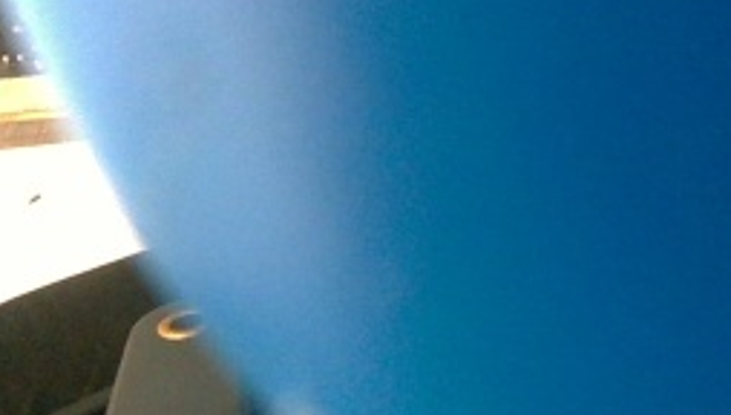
Of the surface at column 47, row 329 and the surface at column 12, row 229, the one with the larger depth is the surface at column 12, row 229.
The camera is separated from the surface at column 64, row 381 by 0.38m.
The distance between the lens and the surface at column 84, row 280 is 0.42m.
Seen from the camera, the surface at column 1, row 139 lies at a depth of 1.39m.
The depth of the surface at column 76, row 220 is 1.22m.
A string stretched from the surface at column 1, row 139 to the surface at column 47, row 329 would measure 1.15m.
As the crow flies, the surface at column 76, row 220 to the surface at column 84, row 280 is 0.87m.
